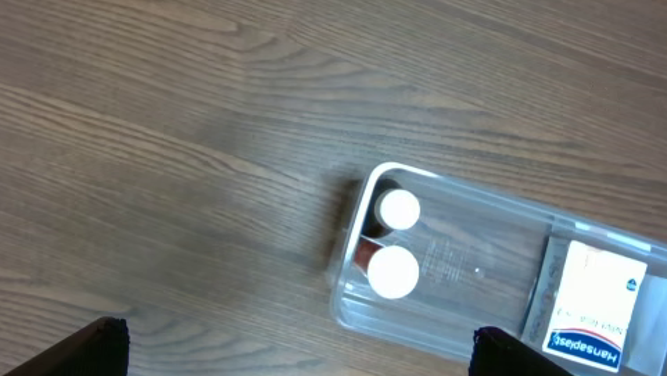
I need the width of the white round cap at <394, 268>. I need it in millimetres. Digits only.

33

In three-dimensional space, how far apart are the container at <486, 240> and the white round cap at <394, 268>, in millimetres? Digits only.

199

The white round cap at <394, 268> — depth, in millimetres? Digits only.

296

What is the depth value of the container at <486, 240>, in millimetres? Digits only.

451

